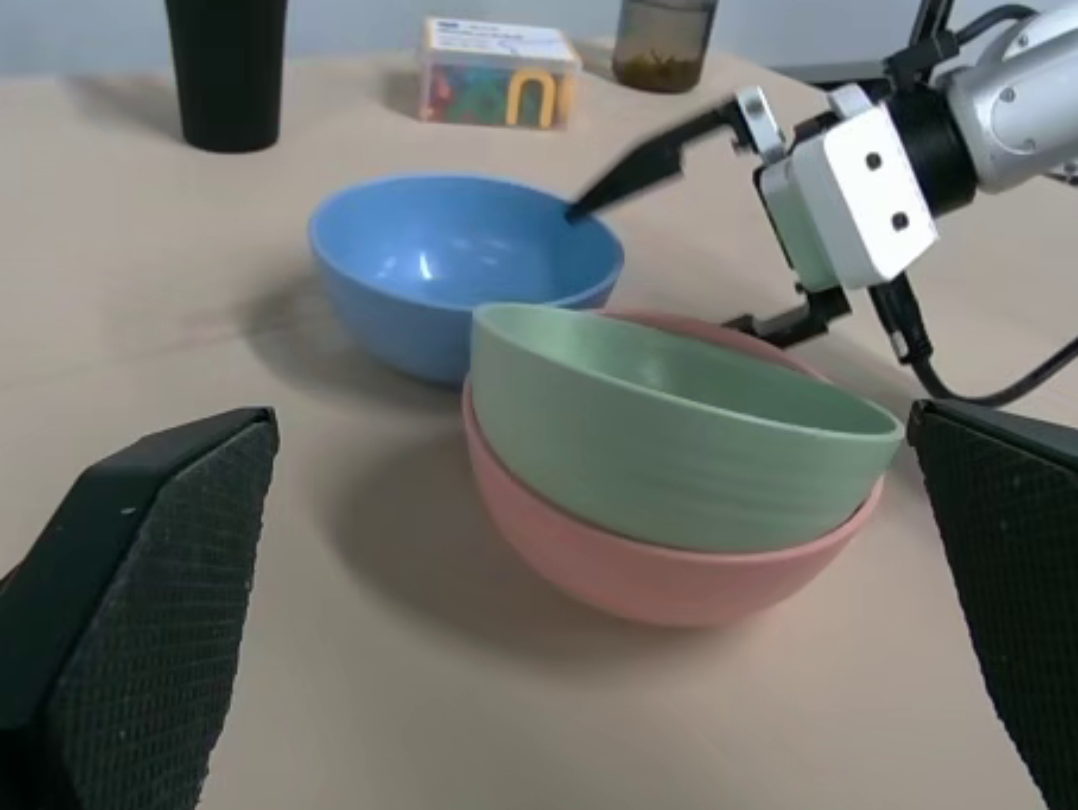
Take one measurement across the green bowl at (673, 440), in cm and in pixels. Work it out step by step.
Real size ≈ 11.5 cm
Endpoints: (473, 388), (868, 492)
Apparent size = sqrt((868 - 473)^2 + (492 - 388)^2) = 408 px
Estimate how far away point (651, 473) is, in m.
0.240
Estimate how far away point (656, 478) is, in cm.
24.1
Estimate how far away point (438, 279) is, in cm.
45.0
